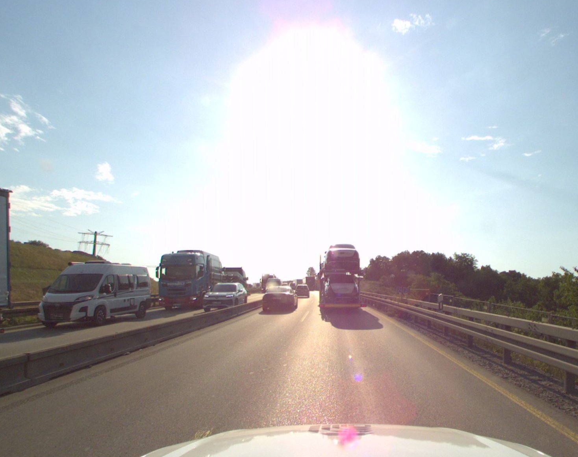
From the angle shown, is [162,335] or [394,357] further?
[162,335]

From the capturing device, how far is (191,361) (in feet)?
25.2

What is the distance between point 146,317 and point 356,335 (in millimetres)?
12203

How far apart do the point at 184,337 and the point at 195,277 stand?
13378 mm

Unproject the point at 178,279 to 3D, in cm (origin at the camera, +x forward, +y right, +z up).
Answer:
(2455, -675, -321)

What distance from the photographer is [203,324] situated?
13833mm

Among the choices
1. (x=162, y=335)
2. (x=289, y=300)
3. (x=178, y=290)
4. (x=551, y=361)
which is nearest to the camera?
(x=551, y=361)

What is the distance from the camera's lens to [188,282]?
2436cm

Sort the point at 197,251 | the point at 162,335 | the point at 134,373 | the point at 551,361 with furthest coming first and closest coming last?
the point at 197,251
the point at 162,335
the point at 134,373
the point at 551,361

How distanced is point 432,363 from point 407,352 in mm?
1284

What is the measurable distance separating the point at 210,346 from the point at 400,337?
16.7ft

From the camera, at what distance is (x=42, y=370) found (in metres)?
6.43

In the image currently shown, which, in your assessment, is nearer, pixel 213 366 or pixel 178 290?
pixel 213 366

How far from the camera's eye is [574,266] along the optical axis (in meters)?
17.1

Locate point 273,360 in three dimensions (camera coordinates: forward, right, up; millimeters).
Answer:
(7513, -300, -2626)

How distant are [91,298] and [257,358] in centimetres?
999

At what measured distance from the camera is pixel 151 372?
268 inches

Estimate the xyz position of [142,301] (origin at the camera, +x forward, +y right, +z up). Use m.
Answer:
(18.84, -6.84, -3.47)

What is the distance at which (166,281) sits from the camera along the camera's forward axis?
24469mm

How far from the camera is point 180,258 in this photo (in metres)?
24.8

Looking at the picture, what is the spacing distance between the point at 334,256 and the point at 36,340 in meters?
12.6

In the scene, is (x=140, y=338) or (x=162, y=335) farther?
(x=162, y=335)

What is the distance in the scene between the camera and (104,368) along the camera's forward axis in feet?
23.9
